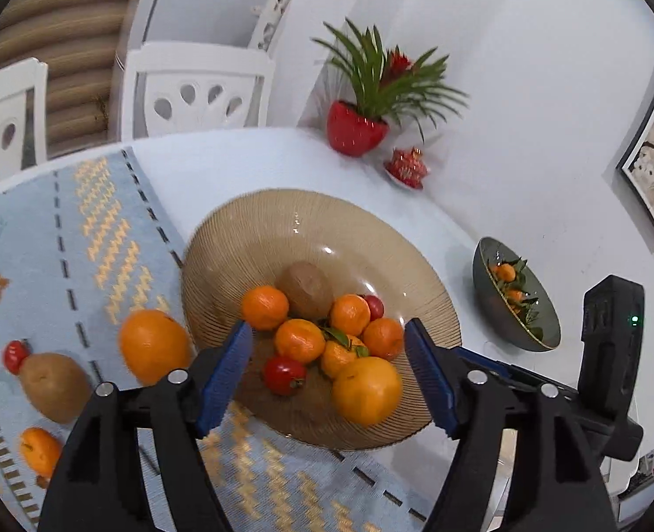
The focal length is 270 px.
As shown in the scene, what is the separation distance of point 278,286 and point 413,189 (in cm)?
49.1

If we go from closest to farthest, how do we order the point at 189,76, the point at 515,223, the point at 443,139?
1. the point at 189,76
2. the point at 515,223
3. the point at 443,139

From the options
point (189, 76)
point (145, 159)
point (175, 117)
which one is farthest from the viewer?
point (175, 117)

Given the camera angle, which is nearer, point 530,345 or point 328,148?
point 530,345

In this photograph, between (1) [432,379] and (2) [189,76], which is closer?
(1) [432,379]

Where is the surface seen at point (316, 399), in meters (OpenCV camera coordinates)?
(-0.009, 0.119, 0.222)

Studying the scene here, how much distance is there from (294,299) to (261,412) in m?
0.11

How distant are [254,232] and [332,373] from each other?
15.6cm

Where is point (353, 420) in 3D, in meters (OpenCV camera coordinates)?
(0.021, 0.120, 0.185)

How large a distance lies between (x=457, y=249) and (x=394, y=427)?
47.0 cm

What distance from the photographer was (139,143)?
34.5 cm

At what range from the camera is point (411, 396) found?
213 mm

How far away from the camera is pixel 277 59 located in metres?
0.59

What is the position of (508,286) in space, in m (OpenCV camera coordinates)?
(0.339, 0.042, 0.425)

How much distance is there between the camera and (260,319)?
22.4 cm

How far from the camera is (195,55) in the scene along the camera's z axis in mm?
375

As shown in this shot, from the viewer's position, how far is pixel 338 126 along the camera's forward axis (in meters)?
0.58

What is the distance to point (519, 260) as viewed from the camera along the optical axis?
0.47 meters

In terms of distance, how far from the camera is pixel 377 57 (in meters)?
0.43

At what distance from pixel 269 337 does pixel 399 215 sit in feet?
1.28

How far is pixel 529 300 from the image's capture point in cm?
38.8

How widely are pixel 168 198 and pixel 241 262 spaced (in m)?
0.16

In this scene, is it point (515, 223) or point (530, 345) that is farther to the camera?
point (515, 223)
